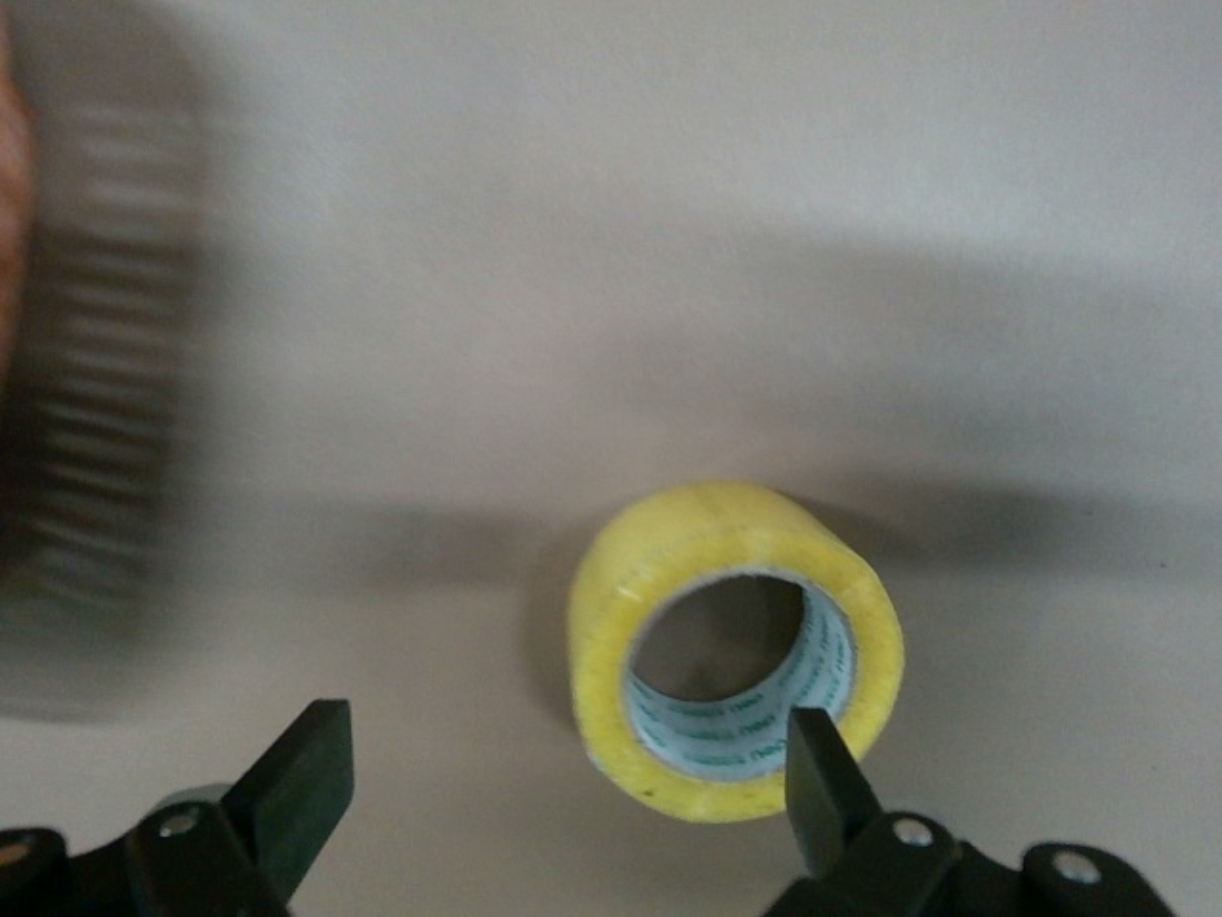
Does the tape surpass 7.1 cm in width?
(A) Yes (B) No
A
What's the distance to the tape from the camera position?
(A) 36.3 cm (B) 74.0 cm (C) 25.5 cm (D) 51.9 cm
C
